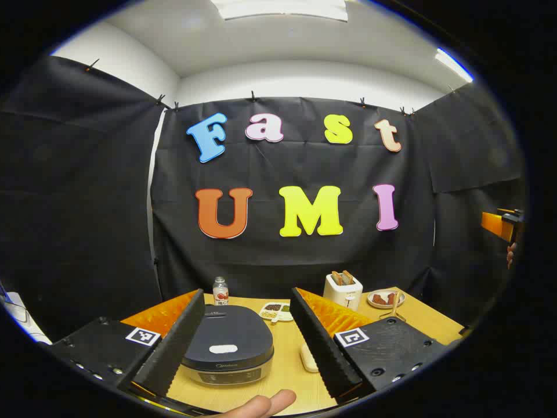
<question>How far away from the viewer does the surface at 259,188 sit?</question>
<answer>Roughly 0.999 meters</answer>
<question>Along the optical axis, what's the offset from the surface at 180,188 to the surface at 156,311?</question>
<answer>Roughly -0.869 meters</answer>
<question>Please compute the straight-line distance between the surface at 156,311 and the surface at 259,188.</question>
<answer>Roughly 0.938 meters</answer>
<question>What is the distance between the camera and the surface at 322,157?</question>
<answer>Roughly 1.029 meters</answer>
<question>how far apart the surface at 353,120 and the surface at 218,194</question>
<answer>Roughly 1.050 meters</answer>
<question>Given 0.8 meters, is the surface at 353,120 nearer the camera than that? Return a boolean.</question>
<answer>False</answer>
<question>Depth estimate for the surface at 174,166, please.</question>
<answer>Roughly 0.959 meters</answer>
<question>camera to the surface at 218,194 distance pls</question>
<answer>Roughly 0.976 meters</answer>
